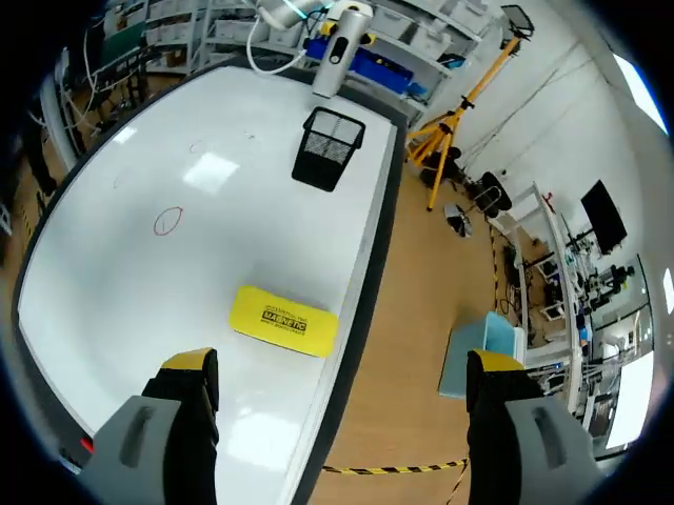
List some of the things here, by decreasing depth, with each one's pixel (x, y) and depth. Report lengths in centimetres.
yellow tripod: [440, 133], 145.9 cm
black mesh pen holder: [330, 139], 24.5 cm
yellow magnetic whiteboard eraser: [258, 314], 20.4 cm

